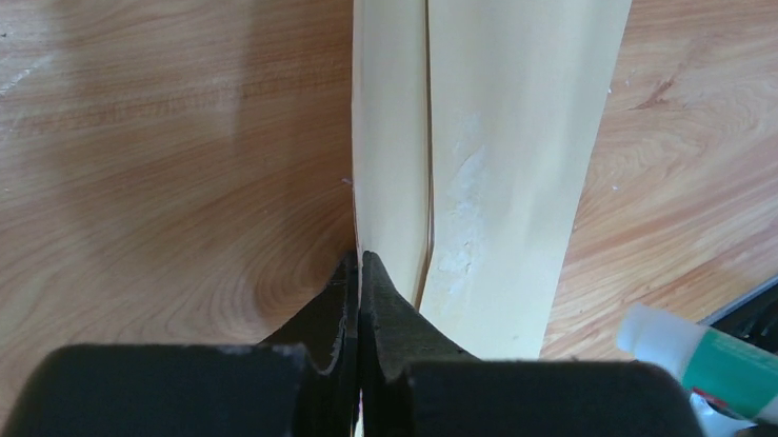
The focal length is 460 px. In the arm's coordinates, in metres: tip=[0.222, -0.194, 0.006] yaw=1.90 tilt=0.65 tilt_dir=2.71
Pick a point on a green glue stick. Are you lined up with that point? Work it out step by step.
Green glue stick: pixel (746, 380)
Spot straight below the gripper: (353, 253)
Error right in the image ≈ 0.072 m
Error up in the image ≈ -0.010 m
Image right, in the arm's axes = (cos(yaw), sin(yaw)) = (cos(1.90), sin(1.90)) = (-0.323, 0.946)
Image up, in the arm's axes = (-sin(yaw), cos(yaw)) = (-0.946, -0.323)
Move = error right × image right + error up × image up = 0.072 × (-0.323, 0.946) + (-0.010) × (-0.946, -0.323) = (-0.014, 0.071) m
Target = tip + move = (0.222, -0.194) + (-0.014, 0.071) = (0.208, -0.123) m
Distance to move = √((-0.014)² + 0.071²) = 0.072 m
Lined up (within 0.02 m)? 0.072 ≥ 0.02, so no
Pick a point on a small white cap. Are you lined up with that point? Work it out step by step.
Small white cap: pixel (660, 337)
Spot straight below the gripper: (353, 253)
Error right in the image ≈ 0.068 m
Error up in the image ≈ -0.011 m
Image right, in the arm's axes = (cos(yaw), sin(yaw)) = (cos(1.90), sin(1.90)) = (-0.323, 0.946)
Image up, in the arm's axes = (-sin(yaw), cos(yaw)) = (-0.946, -0.323)
Move = error right × image right + error up × image up = 0.068 × (-0.323, 0.946) + (-0.011) × (-0.946, -0.323) = (-0.012, 0.068) m
Target = tip + move = (0.222, -0.194) + (-0.012, 0.068) = (0.210, -0.126) m
Distance to move = √((-0.012)² + 0.068²) = 0.069 m
Lined up (within 0.02 m)? 0.069 ≥ 0.02, so no
